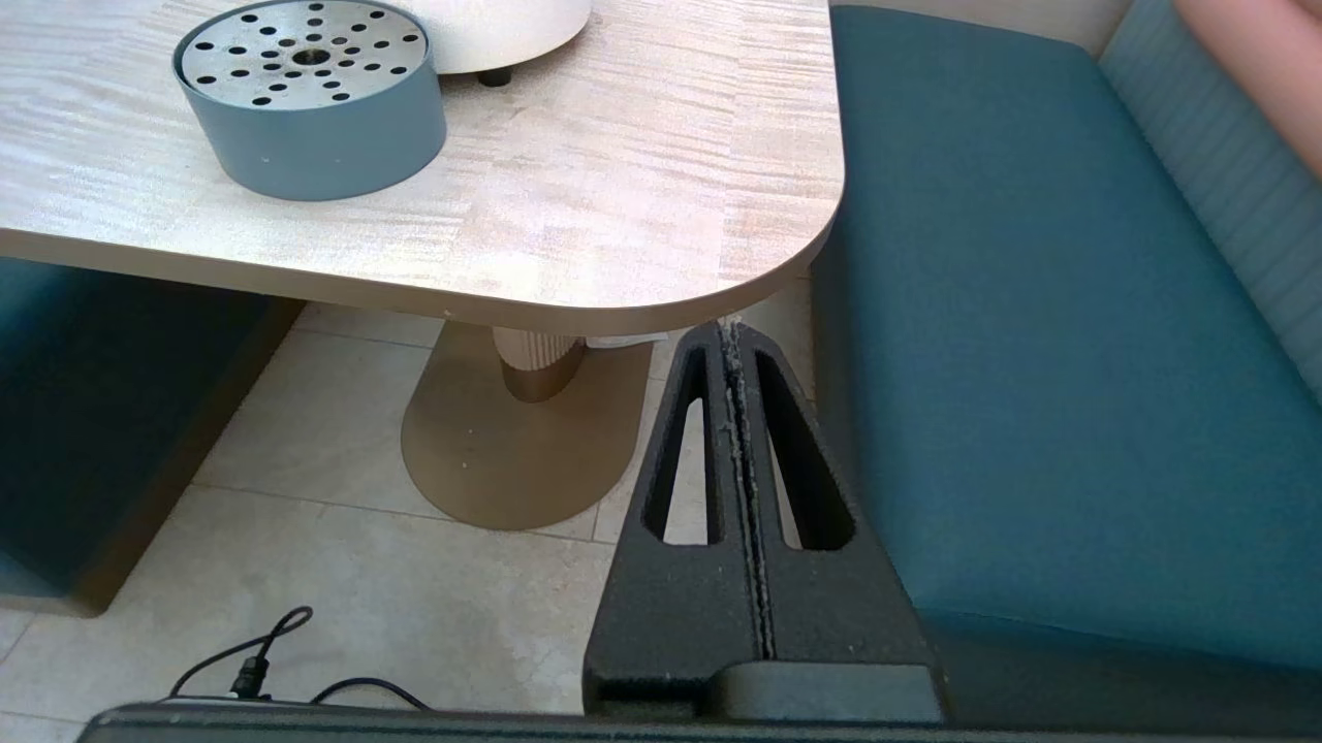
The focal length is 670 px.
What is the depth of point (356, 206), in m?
0.35
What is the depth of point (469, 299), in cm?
31.7
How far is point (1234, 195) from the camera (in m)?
0.89
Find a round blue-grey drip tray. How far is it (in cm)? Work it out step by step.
Position in the image: (311, 99)
Edge pixels: (199, 124), (435, 70)
Size in the image = sqrt((435 - 199)^2 + (124 - 70)^2) = 242 px
Real size: about 11.5 cm
Depth = focal length * real size / size in the image = 670 * 11.5 / 242 = 31.8 cm
